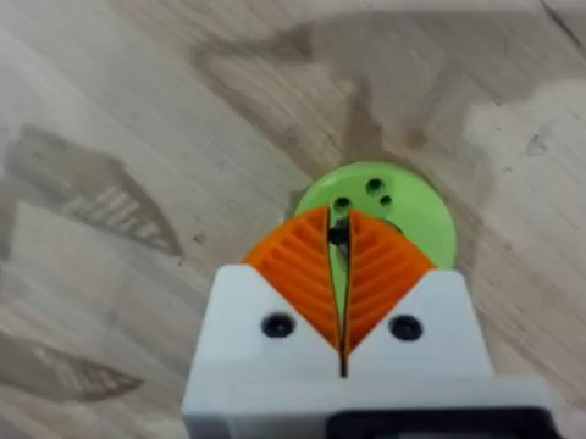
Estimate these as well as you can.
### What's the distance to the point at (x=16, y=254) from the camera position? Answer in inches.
Depth: 11.2 in.

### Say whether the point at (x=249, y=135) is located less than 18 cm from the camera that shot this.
no

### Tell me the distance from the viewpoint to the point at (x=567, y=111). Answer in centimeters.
21.5 cm.

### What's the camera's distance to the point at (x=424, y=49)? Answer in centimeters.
Close to 21.4 cm.

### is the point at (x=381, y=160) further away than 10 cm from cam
yes

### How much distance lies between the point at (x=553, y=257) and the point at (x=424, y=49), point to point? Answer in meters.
Roughly 0.138 m in a straight line.

